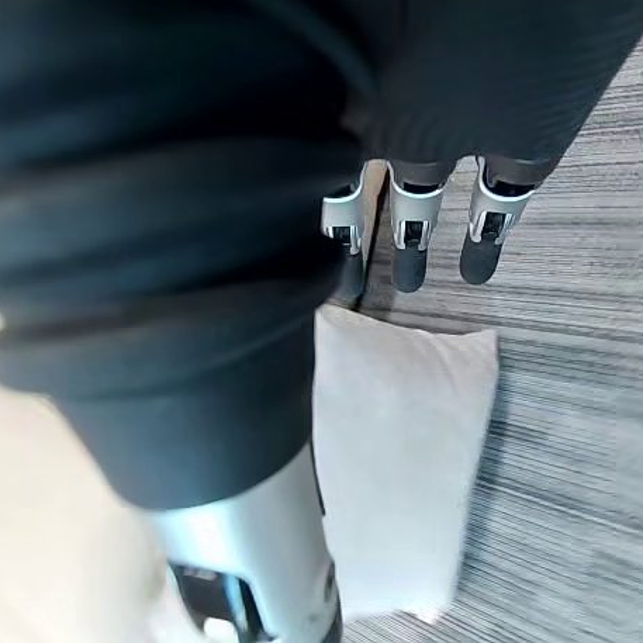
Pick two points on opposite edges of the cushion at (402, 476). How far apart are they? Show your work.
True span ≈ 35.1 cm
Opposite edges: (399, 611), (407, 328)
Apparent span = √((407 − 399)² + (611 − 328)²) = 283 px
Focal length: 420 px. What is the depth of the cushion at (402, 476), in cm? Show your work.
Depth = focal length × true span ÷ apparent span = 420 × 35.1 ÷ 283 = 52.1 cm
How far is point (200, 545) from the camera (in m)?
0.062
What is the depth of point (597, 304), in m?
0.549
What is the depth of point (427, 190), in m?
0.144
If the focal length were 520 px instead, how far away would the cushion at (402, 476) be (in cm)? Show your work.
Depth = focal length × true span ÷ apparent span = 520 × 35.1 ÷ 283 = 64.5 cm
